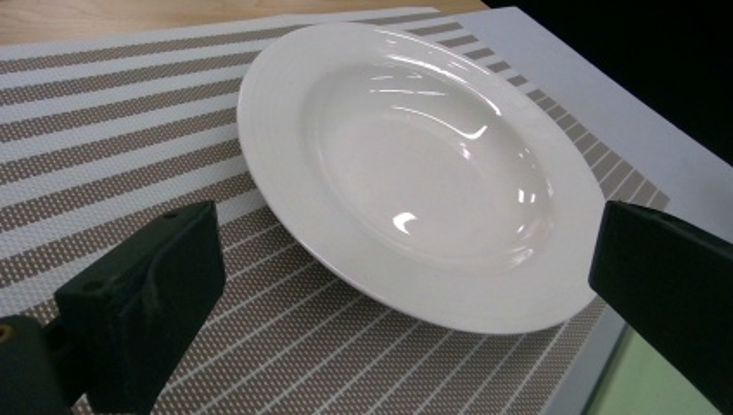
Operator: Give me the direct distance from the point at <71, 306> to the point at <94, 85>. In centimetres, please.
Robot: Looks like 18.9 centimetres.
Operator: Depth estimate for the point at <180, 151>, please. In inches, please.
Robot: 7.4 inches or so.
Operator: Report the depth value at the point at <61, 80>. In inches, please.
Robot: Looks like 7.5 inches.
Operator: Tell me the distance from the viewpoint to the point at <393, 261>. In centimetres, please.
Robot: About 15.5 centimetres from the camera.
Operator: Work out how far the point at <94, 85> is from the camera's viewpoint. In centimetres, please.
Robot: 19.4 centimetres, roughly.
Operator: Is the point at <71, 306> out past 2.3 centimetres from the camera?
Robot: yep
